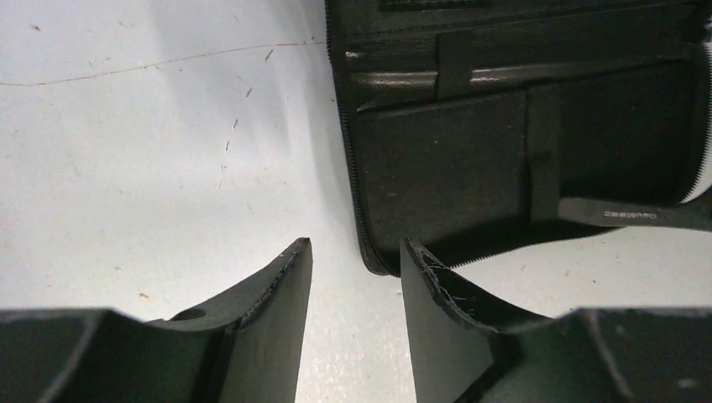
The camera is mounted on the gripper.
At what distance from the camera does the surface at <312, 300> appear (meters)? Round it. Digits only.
0.20
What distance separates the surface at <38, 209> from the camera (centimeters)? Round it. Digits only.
16
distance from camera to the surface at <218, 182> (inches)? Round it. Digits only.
7
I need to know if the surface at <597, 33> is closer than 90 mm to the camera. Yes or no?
no
